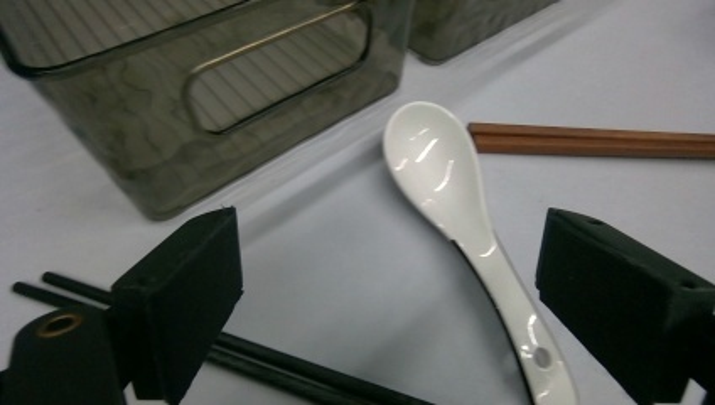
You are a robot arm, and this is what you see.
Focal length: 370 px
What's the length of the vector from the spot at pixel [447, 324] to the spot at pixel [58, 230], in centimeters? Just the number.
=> 16.6
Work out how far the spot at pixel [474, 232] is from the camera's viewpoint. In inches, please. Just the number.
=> 5.9
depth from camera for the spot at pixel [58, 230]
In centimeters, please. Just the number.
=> 15.4
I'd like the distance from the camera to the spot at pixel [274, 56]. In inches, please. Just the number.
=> 5.5
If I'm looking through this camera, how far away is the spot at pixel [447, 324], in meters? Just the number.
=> 0.140
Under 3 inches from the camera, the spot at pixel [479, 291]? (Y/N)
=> N.
